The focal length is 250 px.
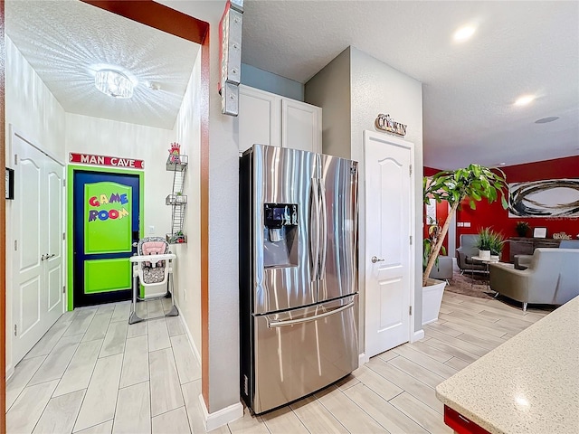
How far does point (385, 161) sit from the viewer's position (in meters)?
2.51

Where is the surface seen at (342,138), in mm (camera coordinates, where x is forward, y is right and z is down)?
(2334, 501, -740)

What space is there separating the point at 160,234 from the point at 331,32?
381cm

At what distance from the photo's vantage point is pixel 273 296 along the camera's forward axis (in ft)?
5.44

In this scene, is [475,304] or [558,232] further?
[558,232]

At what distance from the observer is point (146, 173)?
4105 millimetres

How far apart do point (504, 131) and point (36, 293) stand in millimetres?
7144

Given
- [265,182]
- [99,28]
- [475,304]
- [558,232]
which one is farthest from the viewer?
[558,232]

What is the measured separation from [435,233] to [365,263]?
1.86 m

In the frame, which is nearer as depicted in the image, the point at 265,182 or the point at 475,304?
the point at 265,182

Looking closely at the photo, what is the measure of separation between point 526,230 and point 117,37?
8.74m

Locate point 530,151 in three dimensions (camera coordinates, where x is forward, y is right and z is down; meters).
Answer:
(5.47, 5.35, -1.46)

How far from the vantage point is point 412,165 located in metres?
2.75

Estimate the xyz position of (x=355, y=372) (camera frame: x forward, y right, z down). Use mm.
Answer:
(2191, 591, 1378)

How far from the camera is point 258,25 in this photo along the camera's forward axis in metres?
2.02

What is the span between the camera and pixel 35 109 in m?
2.64

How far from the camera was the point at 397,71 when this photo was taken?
263cm

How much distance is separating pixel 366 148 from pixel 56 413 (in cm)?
314

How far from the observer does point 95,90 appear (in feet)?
9.76

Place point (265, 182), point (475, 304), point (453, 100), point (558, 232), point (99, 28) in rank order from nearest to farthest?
1. point (265, 182)
2. point (99, 28)
3. point (453, 100)
4. point (475, 304)
5. point (558, 232)

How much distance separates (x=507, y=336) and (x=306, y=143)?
10.4ft

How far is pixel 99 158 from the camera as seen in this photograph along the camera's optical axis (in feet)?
12.4

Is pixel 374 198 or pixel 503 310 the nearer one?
pixel 374 198
